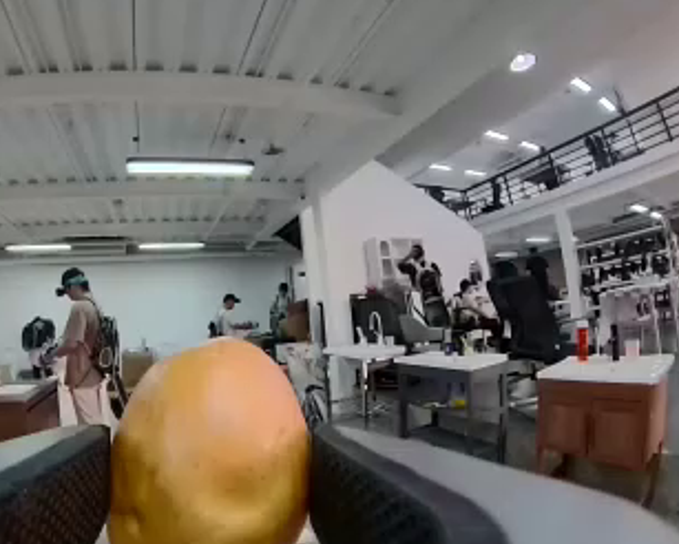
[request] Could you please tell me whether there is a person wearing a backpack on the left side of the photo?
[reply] Yes, a person on the left is wearing a backpack.
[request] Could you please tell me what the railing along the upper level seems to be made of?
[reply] The railing seems to be made of dark metal.
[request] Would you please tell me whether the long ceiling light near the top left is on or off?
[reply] The long ceiling light is on.
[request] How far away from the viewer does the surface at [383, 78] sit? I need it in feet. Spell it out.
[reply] Eight feet
